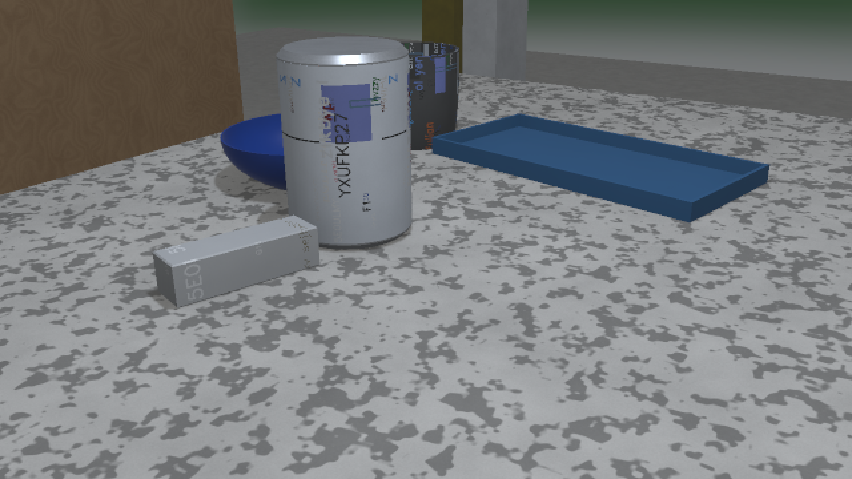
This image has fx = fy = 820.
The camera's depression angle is 22 degrees.
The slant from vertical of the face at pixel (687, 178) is 90 degrees.
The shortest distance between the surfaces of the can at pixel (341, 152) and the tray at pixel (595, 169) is 112 mm.
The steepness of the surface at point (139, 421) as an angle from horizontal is 0 degrees.
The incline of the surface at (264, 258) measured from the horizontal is 90 degrees.
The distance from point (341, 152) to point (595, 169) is 227 mm.
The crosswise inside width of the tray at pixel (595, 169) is 102 mm.
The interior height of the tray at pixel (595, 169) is 10 mm.
